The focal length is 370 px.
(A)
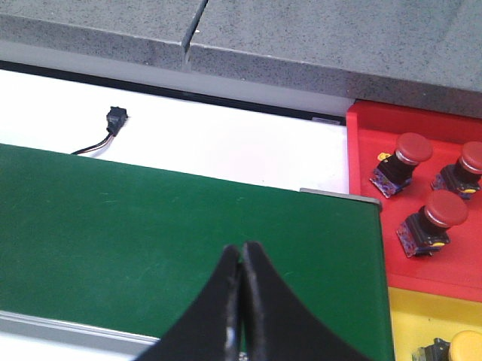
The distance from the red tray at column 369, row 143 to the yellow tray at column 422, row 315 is 0.22 meters.
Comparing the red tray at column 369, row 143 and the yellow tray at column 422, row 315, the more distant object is the red tray.
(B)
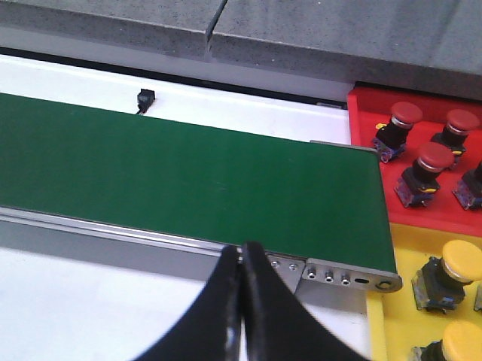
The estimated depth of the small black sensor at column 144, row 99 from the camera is 0.54 meters.
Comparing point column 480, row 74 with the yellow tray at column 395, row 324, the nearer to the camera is the yellow tray at column 395, row 324.
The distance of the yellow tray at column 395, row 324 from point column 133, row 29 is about 0.49 meters.
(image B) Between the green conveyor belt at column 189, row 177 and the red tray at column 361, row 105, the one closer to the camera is the green conveyor belt.
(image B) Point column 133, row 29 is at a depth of 0.53 meters.
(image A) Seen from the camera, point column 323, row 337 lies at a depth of 0.07 meters.
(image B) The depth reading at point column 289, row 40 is 0.52 meters.
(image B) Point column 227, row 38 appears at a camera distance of 0.52 meters.
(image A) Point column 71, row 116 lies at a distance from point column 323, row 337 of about 0.49 meters.
